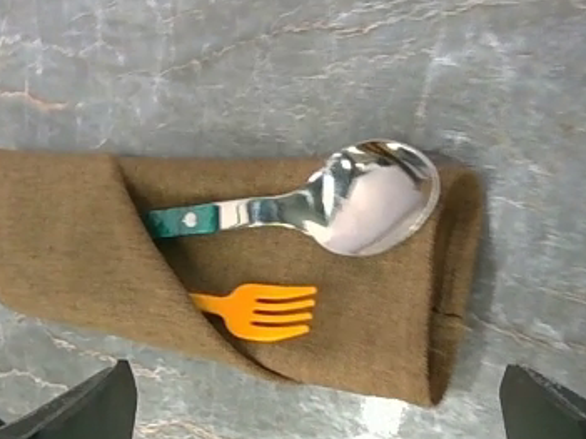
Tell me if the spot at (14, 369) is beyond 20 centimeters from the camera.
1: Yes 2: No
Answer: 1
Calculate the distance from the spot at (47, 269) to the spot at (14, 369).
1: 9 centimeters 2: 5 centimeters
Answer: 1
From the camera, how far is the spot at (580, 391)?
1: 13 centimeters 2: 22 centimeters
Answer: 2
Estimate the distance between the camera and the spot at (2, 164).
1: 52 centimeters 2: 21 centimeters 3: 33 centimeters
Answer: 3
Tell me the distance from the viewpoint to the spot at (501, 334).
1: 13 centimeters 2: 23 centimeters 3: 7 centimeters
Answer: 2
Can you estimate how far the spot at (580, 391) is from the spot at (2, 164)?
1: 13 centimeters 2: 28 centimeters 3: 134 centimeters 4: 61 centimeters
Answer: 2
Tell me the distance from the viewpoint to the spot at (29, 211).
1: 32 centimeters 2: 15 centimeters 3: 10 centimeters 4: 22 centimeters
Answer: 1
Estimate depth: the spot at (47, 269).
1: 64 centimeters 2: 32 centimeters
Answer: 2
